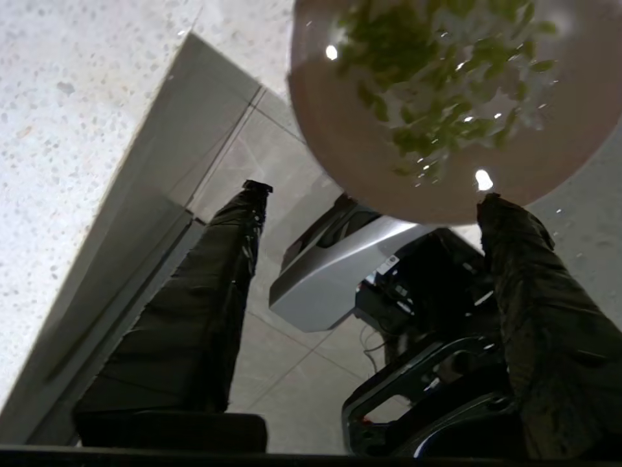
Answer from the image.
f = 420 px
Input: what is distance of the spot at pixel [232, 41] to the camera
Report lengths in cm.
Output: 19.6
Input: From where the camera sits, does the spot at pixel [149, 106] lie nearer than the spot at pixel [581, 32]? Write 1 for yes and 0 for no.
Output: 0
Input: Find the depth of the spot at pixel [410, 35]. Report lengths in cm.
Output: 18.2
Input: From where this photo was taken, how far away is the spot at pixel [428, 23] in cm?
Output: 17.7
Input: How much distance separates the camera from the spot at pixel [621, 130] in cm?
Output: 19.5
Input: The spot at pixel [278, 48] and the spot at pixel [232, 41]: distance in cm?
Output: 2.2
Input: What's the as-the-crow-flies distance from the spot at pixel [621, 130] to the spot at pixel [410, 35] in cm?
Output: 11.0
